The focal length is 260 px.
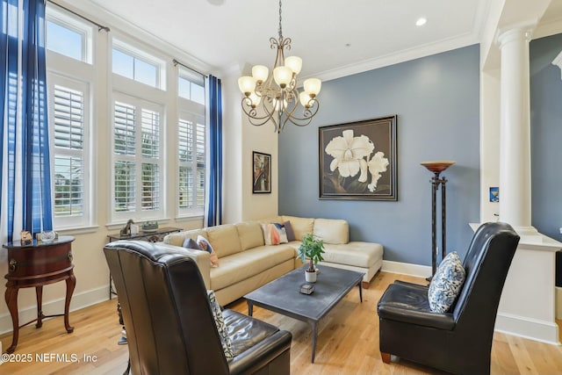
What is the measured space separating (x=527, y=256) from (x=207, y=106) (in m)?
4.53

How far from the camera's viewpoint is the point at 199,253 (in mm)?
2602

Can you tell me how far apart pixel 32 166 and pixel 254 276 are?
101 inches

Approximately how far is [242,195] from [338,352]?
2915 millimetres

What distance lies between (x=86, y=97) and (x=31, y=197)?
1.28 metres

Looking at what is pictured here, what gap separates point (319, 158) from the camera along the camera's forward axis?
16.1 feet

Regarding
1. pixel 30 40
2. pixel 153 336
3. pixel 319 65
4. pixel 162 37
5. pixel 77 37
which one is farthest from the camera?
pixel 319 65

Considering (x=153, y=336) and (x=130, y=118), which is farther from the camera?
(x=130, y=118)

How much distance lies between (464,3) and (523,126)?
160 centimetres

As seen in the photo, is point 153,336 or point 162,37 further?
point 162,37

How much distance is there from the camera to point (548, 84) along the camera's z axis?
3.14 meters

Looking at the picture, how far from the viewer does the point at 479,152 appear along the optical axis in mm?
3602

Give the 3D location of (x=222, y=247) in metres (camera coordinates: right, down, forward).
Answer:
(-0.78, 0.80, 3.53)

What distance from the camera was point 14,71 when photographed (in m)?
2.49

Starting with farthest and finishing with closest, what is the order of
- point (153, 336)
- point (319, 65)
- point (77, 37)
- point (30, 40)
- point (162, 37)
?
point (319, 65) → point (162, 37) → point (77, 37) → point (30, 40) → point (153, 336)

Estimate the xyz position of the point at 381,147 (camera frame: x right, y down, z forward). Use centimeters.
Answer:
(164, -64, 429)

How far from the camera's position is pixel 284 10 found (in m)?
3.10

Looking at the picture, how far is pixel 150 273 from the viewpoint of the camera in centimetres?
108

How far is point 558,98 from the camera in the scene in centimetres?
309

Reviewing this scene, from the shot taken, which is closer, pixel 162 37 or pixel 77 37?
pixel 77 37

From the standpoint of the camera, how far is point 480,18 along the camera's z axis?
321cm

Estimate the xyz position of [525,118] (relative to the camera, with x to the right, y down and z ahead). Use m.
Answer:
(2.37, -0.66, 2.55)

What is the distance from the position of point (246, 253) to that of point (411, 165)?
2831 mm
